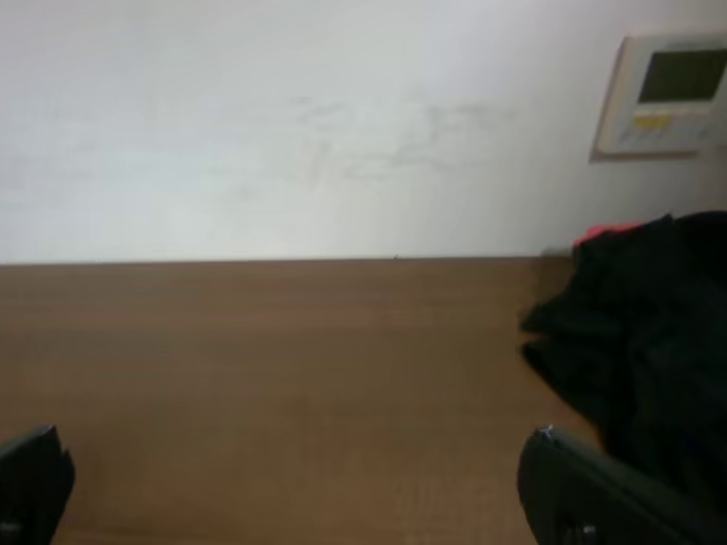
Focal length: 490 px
Q: my fingertips and the dark fabric near (655, 350): how far apart?
a) 87.1 cm b) 41.8 cm
A: b
